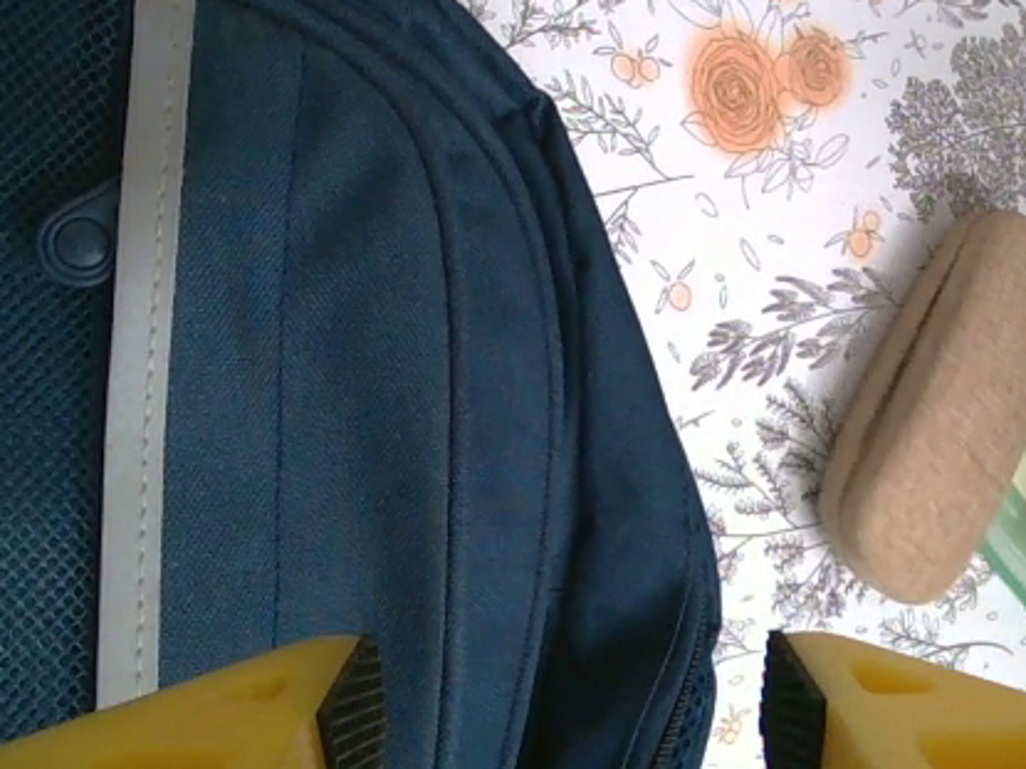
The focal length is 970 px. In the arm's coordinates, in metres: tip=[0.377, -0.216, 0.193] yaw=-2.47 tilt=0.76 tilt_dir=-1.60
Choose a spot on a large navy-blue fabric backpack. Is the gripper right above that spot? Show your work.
Large navy-blue fabric backpack: at (199, 337)
Going straight down, the gripper lands at: (303, 565)
Error right in the picture ≈ -0.020 m
Error up in the picture ≈ 0.040 m
Picture right, in the arm's axes = (cos(yaw), sin(yaw)) = (cos(-2.47), sin(-2.47)) = (-0.783, -0.622)
Picture up, in the arm's axes = (-sin(yaw), cos(yaw)) = (0.622, -0.783)
Move = error right × picture right + error up × picture up = -0.020 × (-0.783, -0.622) + 0.040 × (0.622, -0.783) = (0.041, -0.019) m
Target = tip + move = (0.377, -0.216) + (0.041, -0.019) = (0.418, -0.235) m
Distance to move = √(0.041² + (-0.019)²) = 0.045 m
Lined up (within 0.02 m)? 0.045 ≥ 0.02, so no
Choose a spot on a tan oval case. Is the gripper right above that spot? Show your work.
Tan oval case: at (930, 446)
Going straight down, the gripper lands at: (303, 565)
Error right in the picture ≈ 0.241 m
Error up in the picture ≈ 0.014 m
Picture right, in the arm's axes = (cos(yaw), sin(yaw)) = (cos(-2.47), sin(-2.47)) = (-0.783, -0.622)
Picture up, in the arm's axes = (-sin(yaw), cos(yaw)) = (0.622, -0.783)
Move = error right × picture right + error up × picture up = 0.241 × (-0.783, -0.622) + 0.014 × (0.622, -0.783) = (-0.180, -0.161) m
Target = tip + move = (0.377, -0.216) + (-0.180, -0.161) = (0.197, -0.377) m
Distance to move = √((-0.180)² + (-0.161)²) = 0.241 m
Lined up (within 0.02 m)? 0.241 ≥ 0.02, so no
